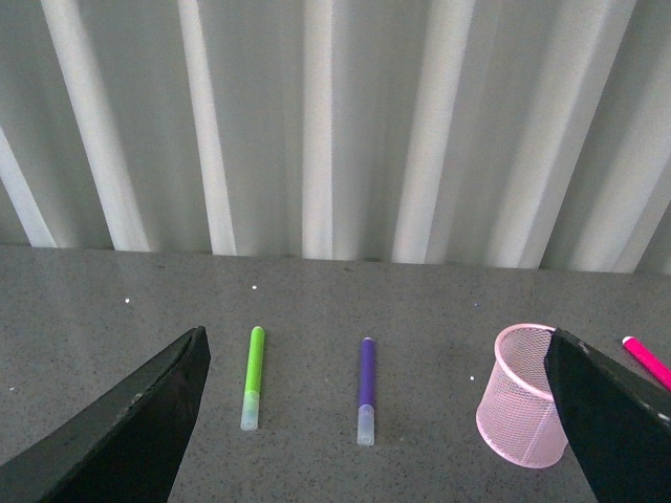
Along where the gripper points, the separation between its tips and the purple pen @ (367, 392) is 0.23 m.
